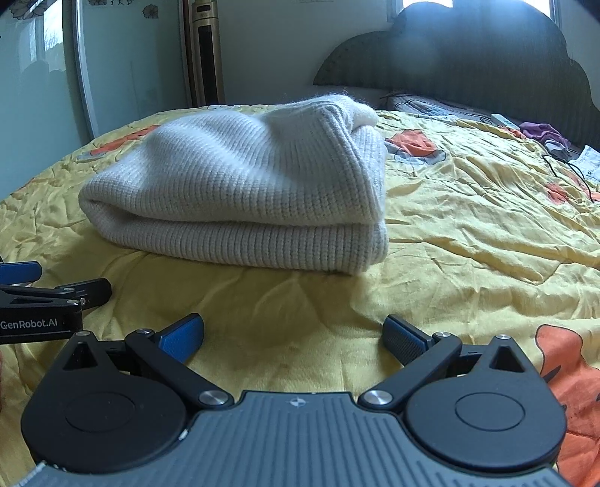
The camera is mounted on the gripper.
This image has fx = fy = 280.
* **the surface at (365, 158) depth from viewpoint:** 191 mm
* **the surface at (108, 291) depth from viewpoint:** 170 mm
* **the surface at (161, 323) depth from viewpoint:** 156 mm
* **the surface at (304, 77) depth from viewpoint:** 1331 mm
